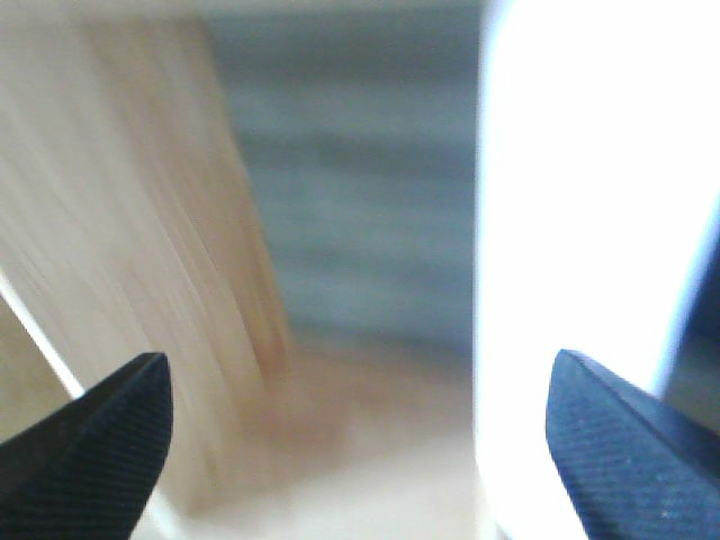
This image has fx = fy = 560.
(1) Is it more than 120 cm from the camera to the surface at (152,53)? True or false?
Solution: False
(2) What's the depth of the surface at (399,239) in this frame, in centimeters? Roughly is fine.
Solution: 69 cm
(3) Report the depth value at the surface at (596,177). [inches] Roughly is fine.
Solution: 9 in
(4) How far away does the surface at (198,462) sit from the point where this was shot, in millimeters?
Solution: 604 mm
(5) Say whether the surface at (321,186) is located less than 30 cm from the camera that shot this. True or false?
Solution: False
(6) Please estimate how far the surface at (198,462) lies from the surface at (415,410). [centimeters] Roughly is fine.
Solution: 25 cm
